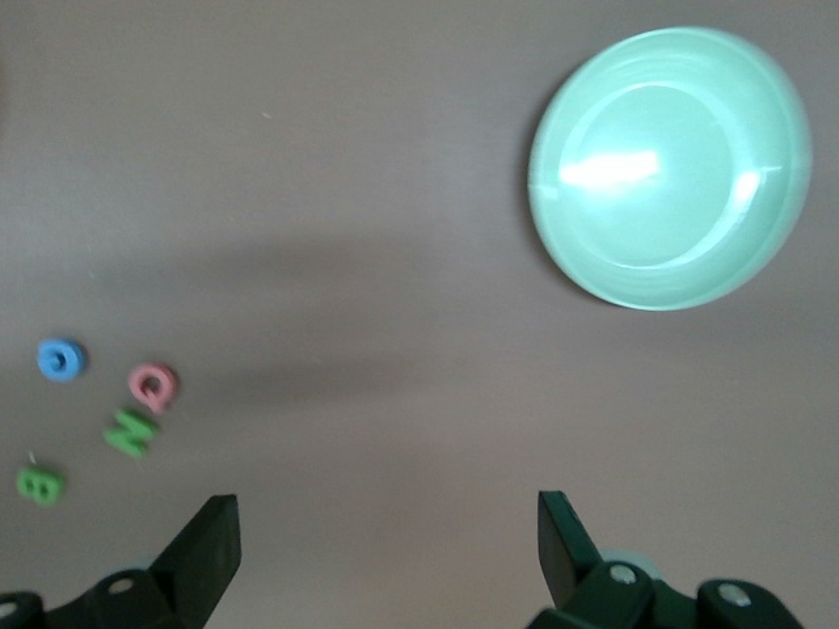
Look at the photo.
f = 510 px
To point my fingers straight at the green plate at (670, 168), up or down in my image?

Up

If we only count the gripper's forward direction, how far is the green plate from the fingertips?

23.6 cm

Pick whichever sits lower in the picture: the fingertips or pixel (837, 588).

Pixel (837, 588)

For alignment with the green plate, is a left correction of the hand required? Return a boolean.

False

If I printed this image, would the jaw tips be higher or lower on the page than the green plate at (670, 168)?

Lower

